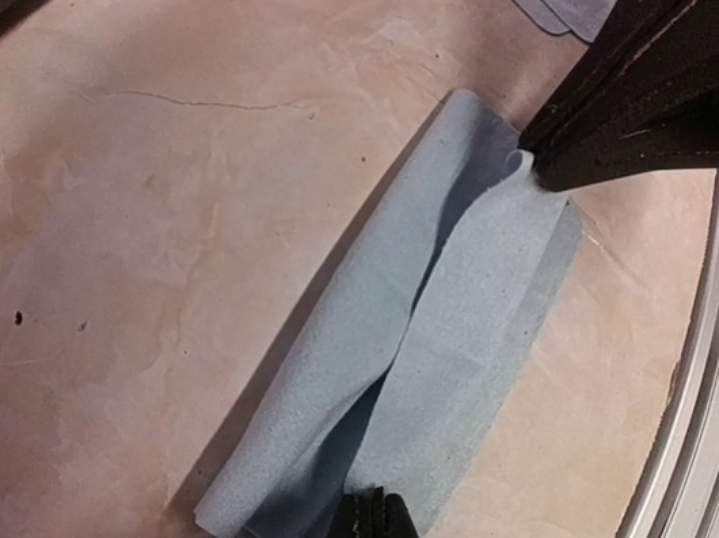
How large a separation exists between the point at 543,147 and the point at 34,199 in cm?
12.9

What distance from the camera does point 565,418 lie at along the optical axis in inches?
4.95

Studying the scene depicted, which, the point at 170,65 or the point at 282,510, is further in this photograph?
the point at 170,65

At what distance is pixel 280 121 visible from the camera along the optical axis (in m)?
0.12

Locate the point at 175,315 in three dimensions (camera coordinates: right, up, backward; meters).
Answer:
(-0.043, -0.011, -0.105)

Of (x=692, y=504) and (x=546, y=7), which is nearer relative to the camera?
(x=692, y=504)

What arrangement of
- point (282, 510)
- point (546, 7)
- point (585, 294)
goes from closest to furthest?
1. point (282, 510)
2. point (585, 294)
3. point (546, 7)

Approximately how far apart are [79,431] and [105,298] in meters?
0.03

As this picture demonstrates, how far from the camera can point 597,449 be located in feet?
0.41

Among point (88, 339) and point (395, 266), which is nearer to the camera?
point (88, 339)

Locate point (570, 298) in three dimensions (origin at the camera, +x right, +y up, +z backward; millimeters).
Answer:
(64, -9, -136)

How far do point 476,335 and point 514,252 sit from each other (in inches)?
0.96

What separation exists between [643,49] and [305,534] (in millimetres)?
134

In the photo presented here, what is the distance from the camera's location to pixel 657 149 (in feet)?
0.35

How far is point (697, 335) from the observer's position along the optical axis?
0.492 feet

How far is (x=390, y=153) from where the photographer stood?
0.432 ft

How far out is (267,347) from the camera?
0.359 feet

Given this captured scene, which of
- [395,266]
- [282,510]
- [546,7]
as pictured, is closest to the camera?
[282,510]

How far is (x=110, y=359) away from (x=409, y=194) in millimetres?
85

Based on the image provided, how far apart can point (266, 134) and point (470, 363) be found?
80 mm

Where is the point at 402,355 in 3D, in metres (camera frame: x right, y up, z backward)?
(0.010, -0.021, -0.114)

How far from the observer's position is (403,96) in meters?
0.14

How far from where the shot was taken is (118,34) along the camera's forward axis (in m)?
0.12
